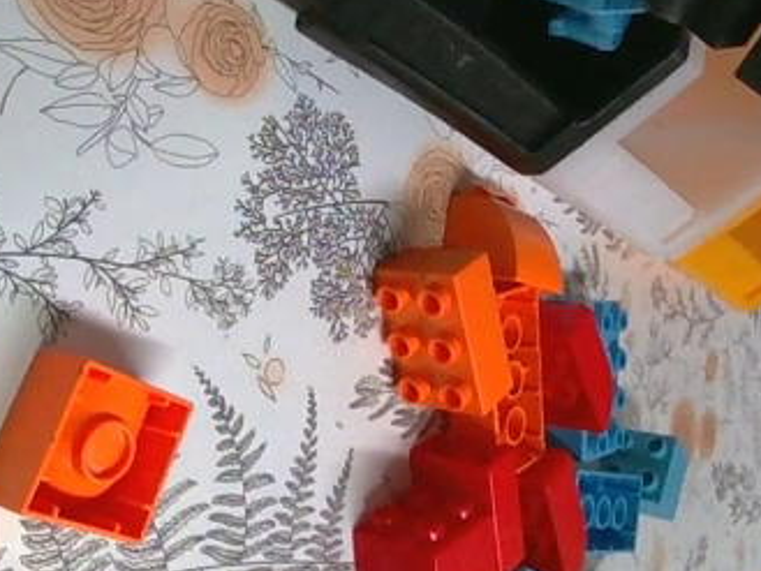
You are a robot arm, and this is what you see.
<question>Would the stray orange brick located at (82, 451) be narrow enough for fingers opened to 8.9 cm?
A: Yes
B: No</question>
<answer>A</answer>
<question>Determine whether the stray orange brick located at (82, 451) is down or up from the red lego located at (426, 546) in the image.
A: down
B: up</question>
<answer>B</answer>
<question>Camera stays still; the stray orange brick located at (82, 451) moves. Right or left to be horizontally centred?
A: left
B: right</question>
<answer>B</answer>
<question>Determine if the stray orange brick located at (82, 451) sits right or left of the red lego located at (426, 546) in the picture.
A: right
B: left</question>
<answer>B</answer>
